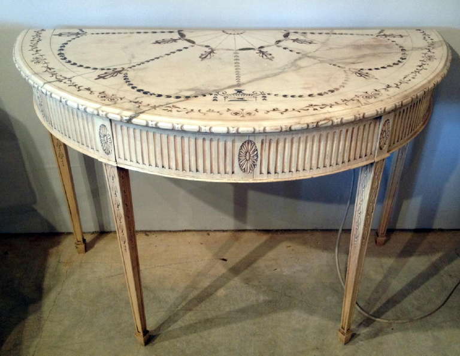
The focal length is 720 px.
The span of the carved rosette at (x=248, y=156) along its longest direction is 0.10m.
The tapered table leg at (x=360, y=240) is roughly 0.06m across.
The physical width of the carved rosette at (x=248, y=156) comes out to 0.06m.
The tapered table leg at (x=360, y=240) and the carved rosette at (x=248, y=156) sit about 0.64m from each other.
Of the tapered table leg at (x=360, y=240) and the carved rosette at (x=248, y=156), the one with the larger depth is the tapered table leg.
